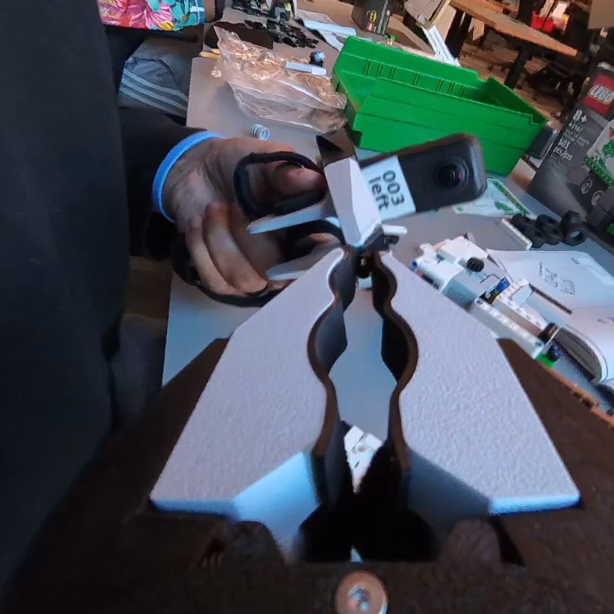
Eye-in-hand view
* **the grey table seen at (209, 97) camera distance:** 64 cm
* **foreground pick, the point at (63, 530) vs the green bin seen at (434, 104):** the point at (63, 530)
* **viewer distance to the point at (351, 133):** 65 cm
* **the white partly built truck model seen at (461, 277) z distance from camera:** 31 cm
* **est. distance the point at (425, 181) to the grey table seen at (209, 97):** 47 cm
* **the point at (425, 181) camera distance:** 28 cm
* **the point at (215, 180) depth:** 28 cm
